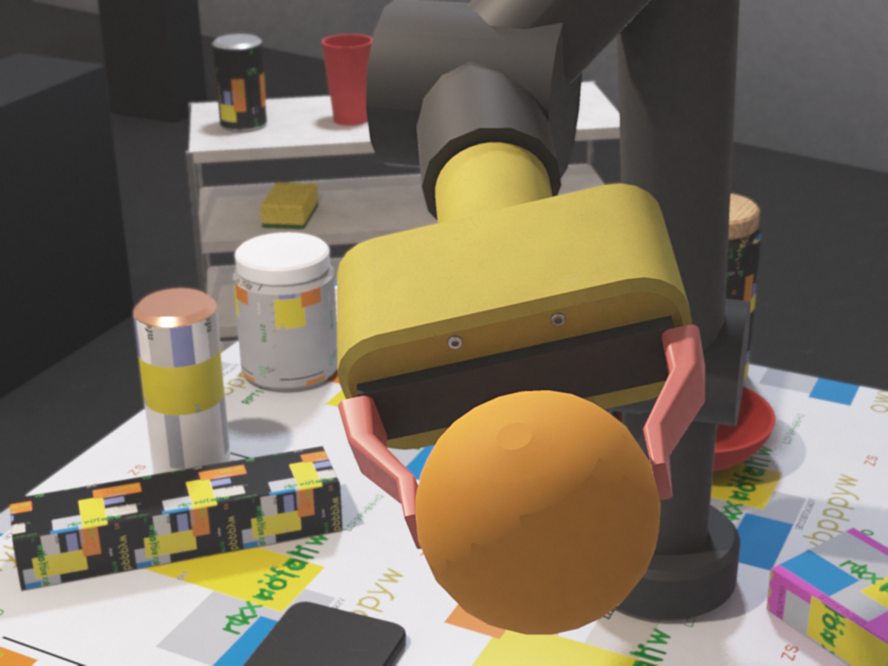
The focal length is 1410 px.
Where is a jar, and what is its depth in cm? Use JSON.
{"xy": [286, 311], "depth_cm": 104.4}
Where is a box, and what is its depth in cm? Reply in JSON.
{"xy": [173, 516], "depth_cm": 86.7}
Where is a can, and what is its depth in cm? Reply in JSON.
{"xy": [182, 379], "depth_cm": 90.5}
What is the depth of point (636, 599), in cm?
81.8
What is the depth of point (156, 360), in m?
0.900
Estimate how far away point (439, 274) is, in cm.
47.1
